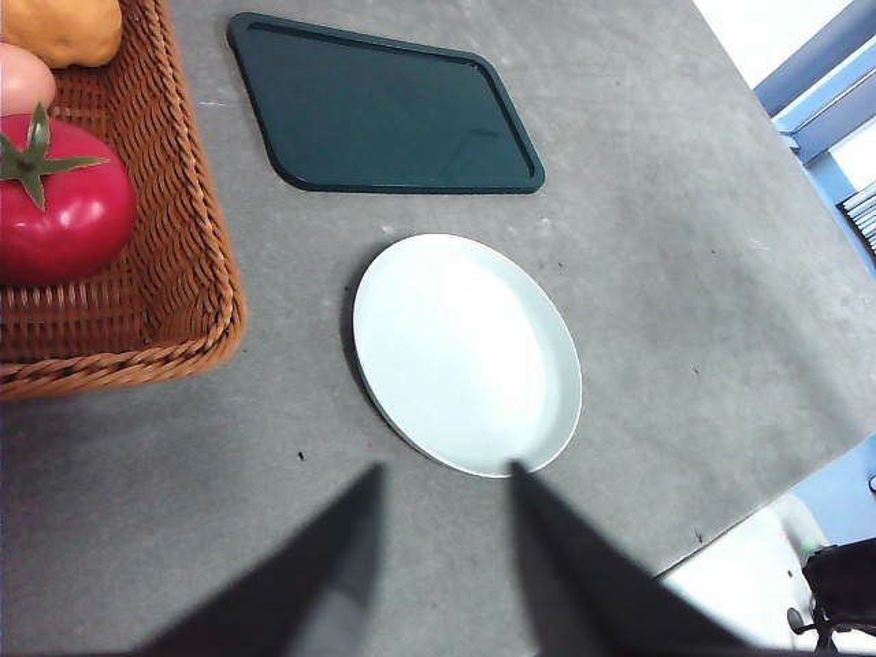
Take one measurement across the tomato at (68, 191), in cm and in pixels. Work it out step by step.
Physical size: about 7.5 cm
Endpoints: (68, 123), (68, 282)
Apparent size = 282 - 123 = 159 px
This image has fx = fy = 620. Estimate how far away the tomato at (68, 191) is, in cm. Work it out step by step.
Distance from the camera = focal length * physical size / apparent size = 620 * 7.5 / 159 = 29.2 cm
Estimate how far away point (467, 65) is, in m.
0.623
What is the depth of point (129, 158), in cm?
36.3
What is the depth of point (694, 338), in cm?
61.4
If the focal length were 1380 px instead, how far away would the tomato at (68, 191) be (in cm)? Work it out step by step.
Distance from the camera = focal length * physical size / apparent size = 1380 * 7.5 / 159 = 65.1 cm
